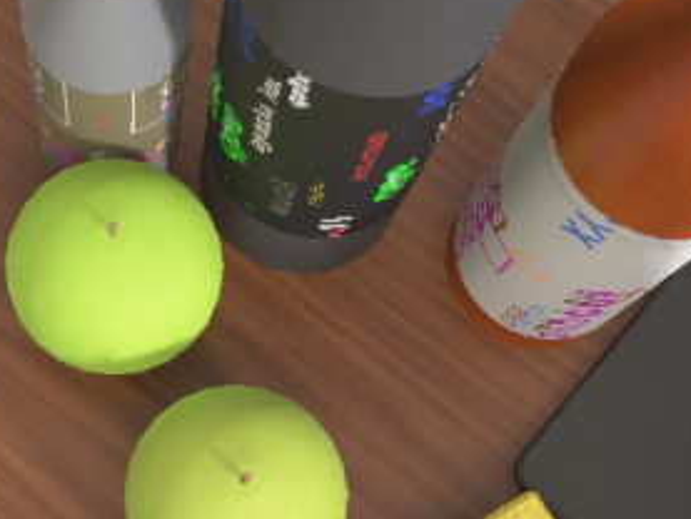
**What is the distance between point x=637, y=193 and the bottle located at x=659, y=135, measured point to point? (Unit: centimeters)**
Roughly 2 centimetres

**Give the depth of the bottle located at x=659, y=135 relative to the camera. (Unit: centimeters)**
Roughly 33 centimetres

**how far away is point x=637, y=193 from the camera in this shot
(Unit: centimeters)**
Roughly 34 centimetres

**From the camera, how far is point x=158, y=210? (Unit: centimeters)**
Roughly 40 centimetres

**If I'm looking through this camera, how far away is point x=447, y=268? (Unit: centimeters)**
Roughly 48 centimetres

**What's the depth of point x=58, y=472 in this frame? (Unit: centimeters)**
Roughly 43 centimetres

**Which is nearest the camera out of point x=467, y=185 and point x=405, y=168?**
Point x=405, y=168

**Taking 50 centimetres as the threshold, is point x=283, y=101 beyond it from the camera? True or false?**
False

